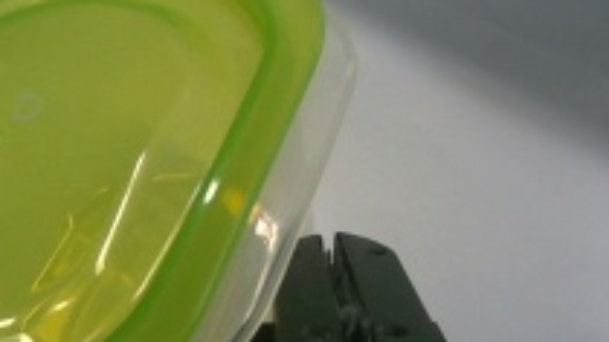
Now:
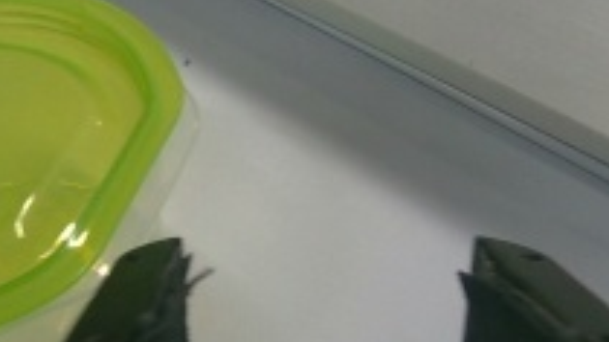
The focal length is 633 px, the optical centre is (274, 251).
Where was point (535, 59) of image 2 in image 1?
out of view
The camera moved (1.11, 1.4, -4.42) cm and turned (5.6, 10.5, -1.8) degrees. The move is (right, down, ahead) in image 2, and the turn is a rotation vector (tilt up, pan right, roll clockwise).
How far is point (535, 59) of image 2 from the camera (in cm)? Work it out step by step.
In image 1: out of view, so can't triangulate
Estimated depth ≈ 20.1 cm
